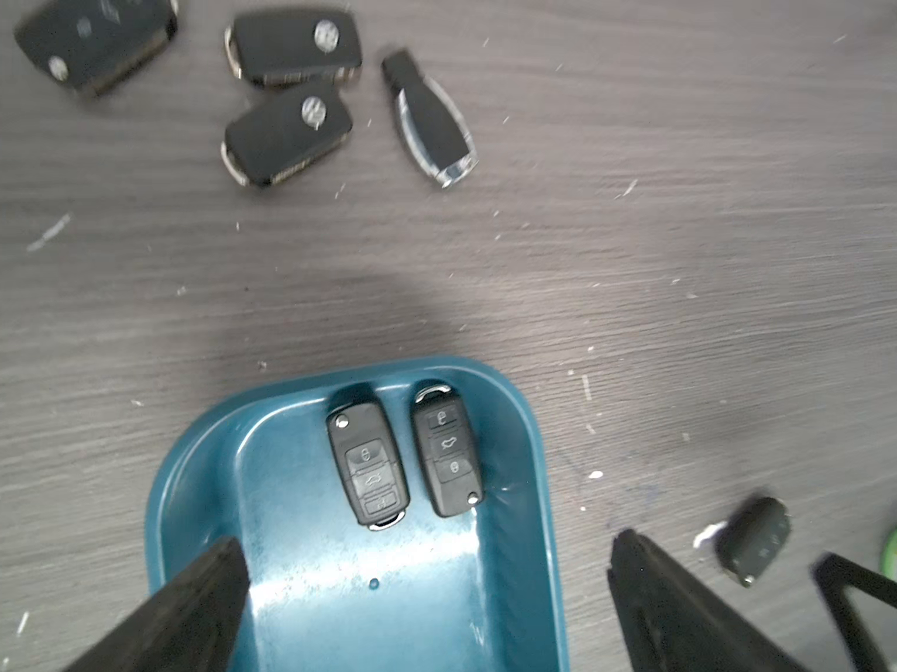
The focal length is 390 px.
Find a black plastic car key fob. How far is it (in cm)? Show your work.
Pixel: (428, 115)
Edge pixels: (400, 132), (451, 100)
Size in pixels = sqrt((451 - 400)**2 + (132 - 100)**2) = 60 px
True size ~ 3.7 cm
Distance = focal length * true size / size in pixels = 390 * 3.7 / 60 = 24.1 cm
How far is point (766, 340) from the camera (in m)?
0.322
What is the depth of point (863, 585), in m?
0.185
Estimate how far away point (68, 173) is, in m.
0.193
